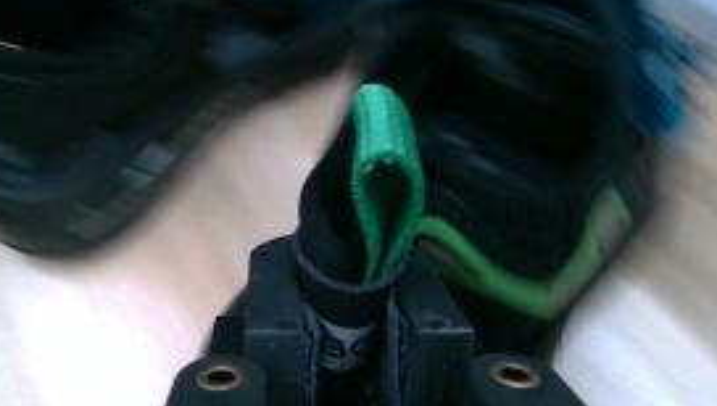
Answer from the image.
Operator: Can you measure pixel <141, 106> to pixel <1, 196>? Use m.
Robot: 0.050 m
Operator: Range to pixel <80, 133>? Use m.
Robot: 0.161 m
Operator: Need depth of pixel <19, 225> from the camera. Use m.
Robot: 0.165 m
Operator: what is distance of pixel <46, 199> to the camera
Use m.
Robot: 0.161 m
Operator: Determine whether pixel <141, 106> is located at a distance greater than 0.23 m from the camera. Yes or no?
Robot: no
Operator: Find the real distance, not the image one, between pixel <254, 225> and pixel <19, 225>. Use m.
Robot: 0.073 m
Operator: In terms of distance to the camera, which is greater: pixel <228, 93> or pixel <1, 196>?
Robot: pixel <228, 93>
